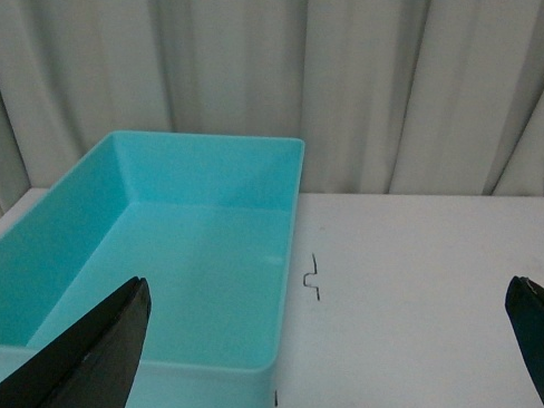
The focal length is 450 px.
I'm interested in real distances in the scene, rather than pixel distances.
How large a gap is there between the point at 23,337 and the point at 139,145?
0.769 feet

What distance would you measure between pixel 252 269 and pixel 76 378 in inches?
16.00

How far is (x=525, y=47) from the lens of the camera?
46.1 cm

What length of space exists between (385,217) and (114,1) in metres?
0.395

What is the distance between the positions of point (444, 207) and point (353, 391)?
1.036 feet

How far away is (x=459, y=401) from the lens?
0.355m

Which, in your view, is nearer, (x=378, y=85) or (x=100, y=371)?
(x=100, y=371)

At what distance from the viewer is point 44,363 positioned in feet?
0.240

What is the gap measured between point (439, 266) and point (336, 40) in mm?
268

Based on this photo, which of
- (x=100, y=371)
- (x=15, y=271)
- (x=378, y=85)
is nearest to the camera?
(x=100, y=371)

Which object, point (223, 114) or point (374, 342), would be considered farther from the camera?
point (223, 114)

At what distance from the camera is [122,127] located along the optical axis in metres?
0.522

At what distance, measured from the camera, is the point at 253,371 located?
0.259 meters

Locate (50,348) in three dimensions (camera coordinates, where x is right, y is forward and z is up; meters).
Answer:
(-0.038, 0.077, -0.024)

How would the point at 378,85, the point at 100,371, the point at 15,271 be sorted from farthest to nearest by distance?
the point at 378,85
the point at 15,271
the point at 100,371

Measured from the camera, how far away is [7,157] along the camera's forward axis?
1.754ft

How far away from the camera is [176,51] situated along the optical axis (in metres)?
0.485

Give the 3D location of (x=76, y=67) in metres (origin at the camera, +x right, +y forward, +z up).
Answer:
(-0.217, 0.491, 0.152)

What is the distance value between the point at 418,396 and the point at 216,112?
35.4 cm

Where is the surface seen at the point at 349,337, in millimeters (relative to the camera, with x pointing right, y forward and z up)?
(70, 406, -121)

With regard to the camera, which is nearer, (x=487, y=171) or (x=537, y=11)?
(x=537, y=11)

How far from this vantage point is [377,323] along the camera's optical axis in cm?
41.8

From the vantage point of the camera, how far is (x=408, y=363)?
0.383 metres
